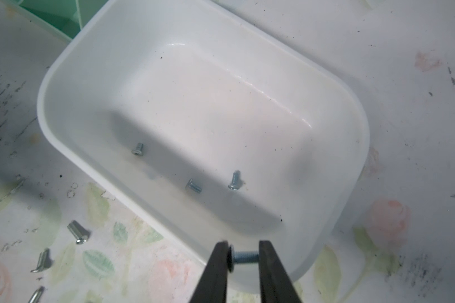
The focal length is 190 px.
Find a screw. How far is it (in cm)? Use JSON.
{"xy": [80, 233], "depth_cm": 19.3}
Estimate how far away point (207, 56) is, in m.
0.23
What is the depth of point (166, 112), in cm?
21.7
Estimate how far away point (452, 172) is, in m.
0.20
